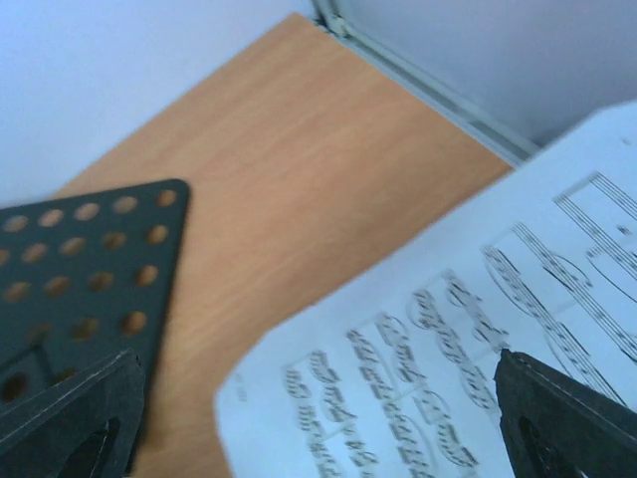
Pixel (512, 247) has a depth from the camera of 21.0 centimeters.
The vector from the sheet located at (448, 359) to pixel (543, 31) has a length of 20.4 centimeters.
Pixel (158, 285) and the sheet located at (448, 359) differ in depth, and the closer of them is the sheet located at (448, 359).
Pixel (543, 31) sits 23.5 centimeters from the camera.
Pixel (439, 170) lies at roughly 28.0 centimeters from the camera.
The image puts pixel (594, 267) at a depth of 18.8 centimeters.
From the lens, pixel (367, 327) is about 23.0 centimeters away.
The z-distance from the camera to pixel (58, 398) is 6.9 centimeters.
